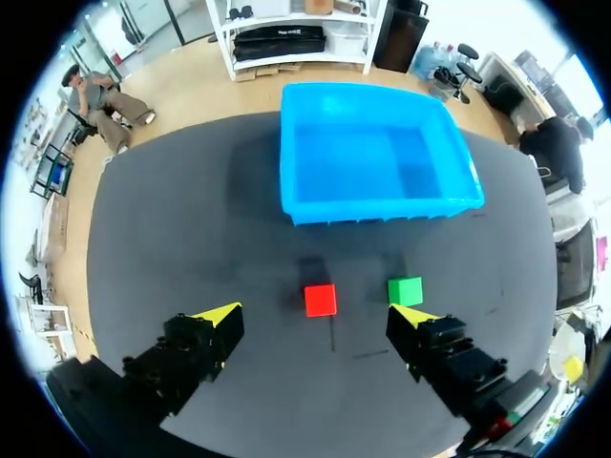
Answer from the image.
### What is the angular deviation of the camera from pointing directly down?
14 degrees

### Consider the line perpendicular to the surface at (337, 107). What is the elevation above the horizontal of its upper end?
3 degrees

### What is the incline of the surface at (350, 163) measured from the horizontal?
2 degrees

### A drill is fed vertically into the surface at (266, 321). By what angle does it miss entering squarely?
0 degrees

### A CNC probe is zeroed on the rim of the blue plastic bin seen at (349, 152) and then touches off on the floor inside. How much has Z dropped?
69 mm

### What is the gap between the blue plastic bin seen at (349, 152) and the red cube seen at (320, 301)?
60 mm

